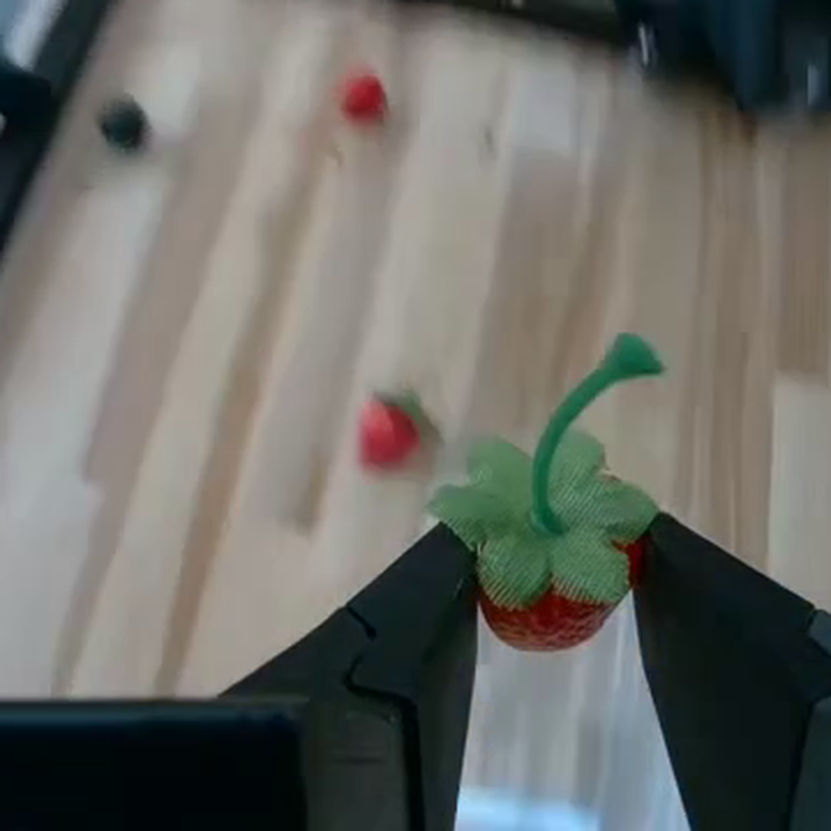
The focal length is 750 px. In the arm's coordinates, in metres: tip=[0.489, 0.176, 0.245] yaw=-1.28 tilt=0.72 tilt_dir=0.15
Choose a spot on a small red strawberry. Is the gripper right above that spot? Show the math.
Small red strawberry: at (545, 605)
Where the gripper would land: (569, 554)
Error right in the image ~ -0.004 m
Error up in the image ~ -0.008 m
Image right, in the arm's axes = (cos(yaw), sin(yaw)) = (cos(-1.28), sin(-1.28)) = (0.287, -0.958)
Image up, in the arm's axes = (-sin(yaw), cos(yaw)) = (0.958, 0.287)
Move = error right * image right + error up * image up = -0.004 * (0.287, -0.958) + (-0.008) * (0.958, 0.287) = (-0.009, 0.002) m
Goal = tip + move = (0.489, 0.176) + (-0.009, 0.002) = (0.480, 0.178) m
Length of the move = sqrt((-0.009)**2 + 0.002**2) = 0.009 m
Lined up (within 0.02 m)? 0.009 < 0.02, so yes
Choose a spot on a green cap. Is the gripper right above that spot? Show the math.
Green cap: at (541, 520)
Where the gripper would land: (569, 554)
Error right in the image ~ -0.005 m
Error up in the image ~ 0.004 m
Image right, in the arm's axes = (cos(yaw), sin(yaw)) = (cos(-1.28), sin(-1.28)) = (0.287, -0.958)
Image up, in the arm's axes = (-sin(yaw), cos(yaw)) = (0.958, 0.287)
Move = error right * image right + error up * image up = -0.005 * (0.287, -0.958) + 0.004 * (0.958, 0.287) = (0.002, 0.006) m
Goal = tip + move = (0.489, 0.176) + (0.002, 0.006) = (0.491, 0.182) m
Length of the move = sqrt(0.002**2 + 0.006**2) = 0.006 m
Lined up (within 0.02 m)? 0.006 < 0.02, so yes
